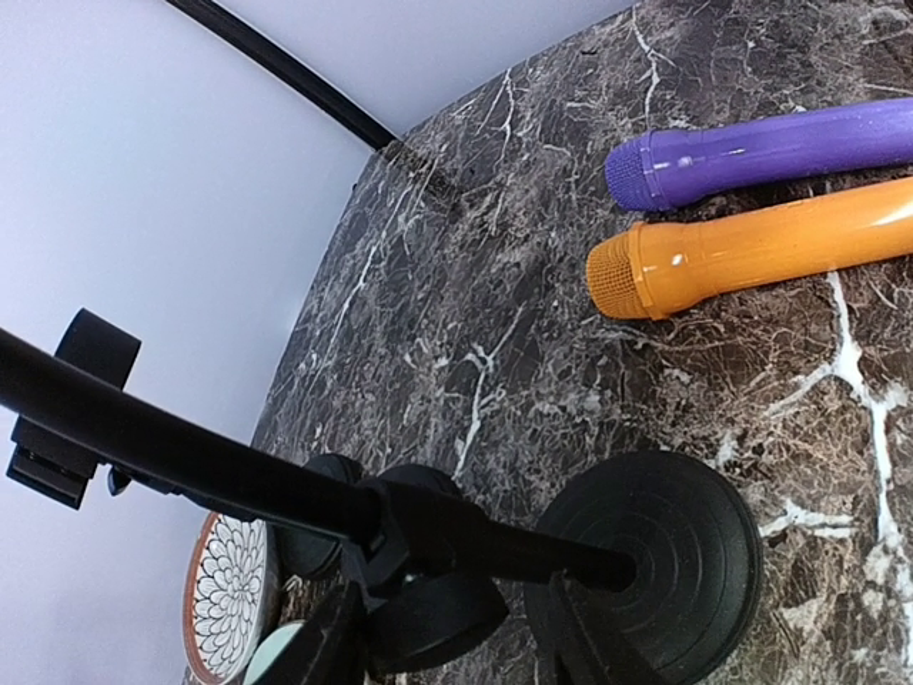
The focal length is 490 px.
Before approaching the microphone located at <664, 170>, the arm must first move 11.2 centimetres right and 7.8 centimetres up.
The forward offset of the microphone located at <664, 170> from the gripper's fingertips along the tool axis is 18.6 centimetres.
